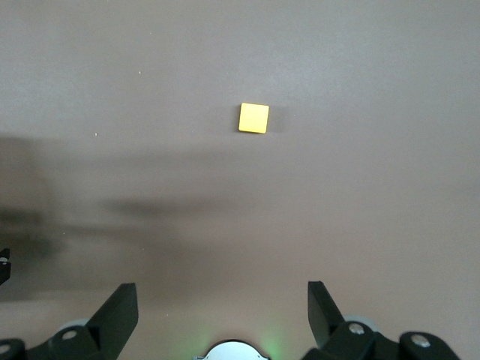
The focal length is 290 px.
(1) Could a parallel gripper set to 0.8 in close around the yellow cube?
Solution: no
